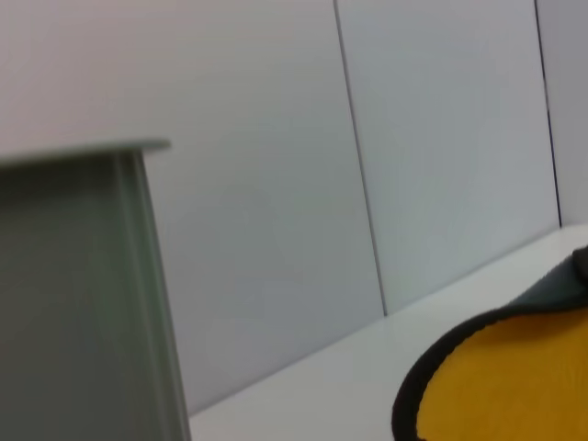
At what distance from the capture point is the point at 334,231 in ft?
1.964

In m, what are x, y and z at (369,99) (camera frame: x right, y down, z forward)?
(0.090, -0.135, 0.614)

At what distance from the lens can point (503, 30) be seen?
0.748 metres

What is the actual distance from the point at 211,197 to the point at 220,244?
0.148 ft

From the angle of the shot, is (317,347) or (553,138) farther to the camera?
(553,138)

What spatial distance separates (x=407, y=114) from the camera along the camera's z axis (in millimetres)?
650

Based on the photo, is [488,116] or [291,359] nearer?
[291,359]

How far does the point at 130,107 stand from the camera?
45.6cm

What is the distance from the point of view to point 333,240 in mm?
599

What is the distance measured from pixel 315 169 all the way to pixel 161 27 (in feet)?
0.666

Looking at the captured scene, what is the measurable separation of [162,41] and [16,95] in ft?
0.409

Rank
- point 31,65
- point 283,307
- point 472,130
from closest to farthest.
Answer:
point 31,65
point 283,307
point 472,130

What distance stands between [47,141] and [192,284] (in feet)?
0.557

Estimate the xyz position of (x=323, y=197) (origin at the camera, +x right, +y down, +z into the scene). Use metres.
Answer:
(0.038, -0.026, 0.586)

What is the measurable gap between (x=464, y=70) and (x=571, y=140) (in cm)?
23.8

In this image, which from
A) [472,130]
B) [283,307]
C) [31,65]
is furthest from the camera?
[472,130]

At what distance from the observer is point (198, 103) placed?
1.614 ft

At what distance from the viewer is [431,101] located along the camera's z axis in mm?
672

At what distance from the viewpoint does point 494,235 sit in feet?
2.534

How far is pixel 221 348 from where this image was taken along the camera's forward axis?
0.525 metres

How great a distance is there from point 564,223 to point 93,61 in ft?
2.415

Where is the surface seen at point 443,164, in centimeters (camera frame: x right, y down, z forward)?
(19.2, -7.2, 69.5)

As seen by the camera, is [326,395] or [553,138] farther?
[553,138]
